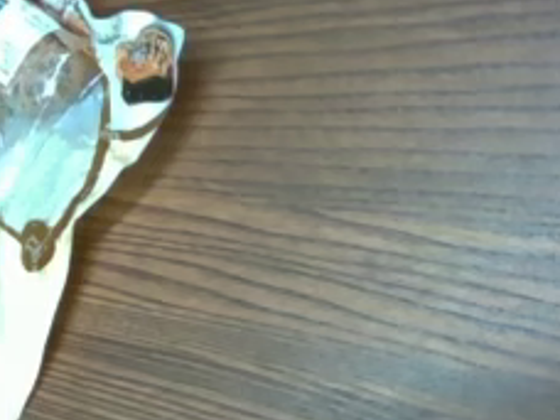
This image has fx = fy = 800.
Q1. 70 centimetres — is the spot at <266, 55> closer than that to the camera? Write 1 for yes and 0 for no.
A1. 1

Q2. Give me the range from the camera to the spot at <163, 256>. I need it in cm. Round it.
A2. The camera is 36 centimetres from the spot at <163, 256>.

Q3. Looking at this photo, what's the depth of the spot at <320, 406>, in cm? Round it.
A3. Approximately 33 centimetres.

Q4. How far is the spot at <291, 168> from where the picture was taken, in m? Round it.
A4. That's 0.36 metres.

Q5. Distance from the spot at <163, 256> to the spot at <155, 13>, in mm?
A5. Approximately 118 millimetres.

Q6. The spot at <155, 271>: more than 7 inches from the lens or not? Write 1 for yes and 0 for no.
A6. 1

